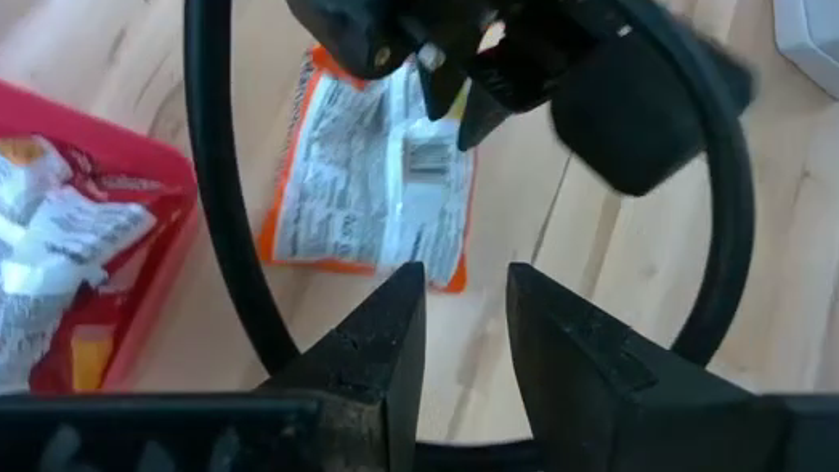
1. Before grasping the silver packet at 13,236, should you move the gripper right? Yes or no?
No.
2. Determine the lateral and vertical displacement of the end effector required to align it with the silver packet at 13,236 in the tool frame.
17.2 centimeters to the left and 3.0 centimeters down.
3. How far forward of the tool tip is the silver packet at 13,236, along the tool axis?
About 8.9 centimeters.
